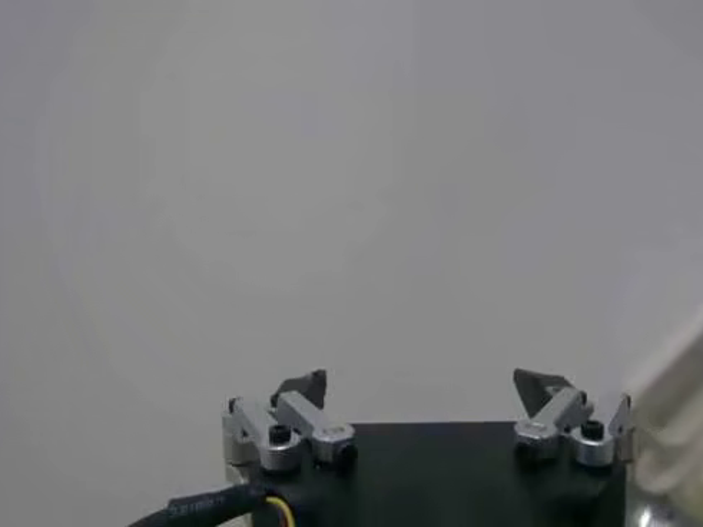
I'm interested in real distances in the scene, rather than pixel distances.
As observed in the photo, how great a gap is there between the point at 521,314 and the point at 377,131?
0.747 feet

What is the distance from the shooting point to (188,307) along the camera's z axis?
0.47 meters

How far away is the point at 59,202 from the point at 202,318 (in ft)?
0.61

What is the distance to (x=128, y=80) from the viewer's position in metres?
0.50

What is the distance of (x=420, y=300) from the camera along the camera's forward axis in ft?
1.48

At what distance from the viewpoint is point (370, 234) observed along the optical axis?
0.46 metres

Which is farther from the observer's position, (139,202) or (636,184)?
(139,202)

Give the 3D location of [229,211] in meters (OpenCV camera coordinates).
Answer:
(-0.119, -0.051, 0.478)

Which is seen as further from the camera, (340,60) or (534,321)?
(340,60)

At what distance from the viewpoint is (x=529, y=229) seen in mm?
444

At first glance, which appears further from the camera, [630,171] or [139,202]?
[139,202]

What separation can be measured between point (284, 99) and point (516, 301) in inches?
11.95

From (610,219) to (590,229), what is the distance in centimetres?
2.2

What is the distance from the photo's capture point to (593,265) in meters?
0.43

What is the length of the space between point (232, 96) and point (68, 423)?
359 mm

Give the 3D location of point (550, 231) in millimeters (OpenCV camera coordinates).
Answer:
(192, -31, 442)

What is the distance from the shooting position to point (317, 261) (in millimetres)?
465

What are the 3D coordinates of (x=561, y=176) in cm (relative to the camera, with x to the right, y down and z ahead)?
(20.6, -8.5, 44.6)

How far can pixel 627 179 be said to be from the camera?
17.24 inches

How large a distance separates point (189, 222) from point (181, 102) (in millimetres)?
123

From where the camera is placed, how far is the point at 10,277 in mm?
493
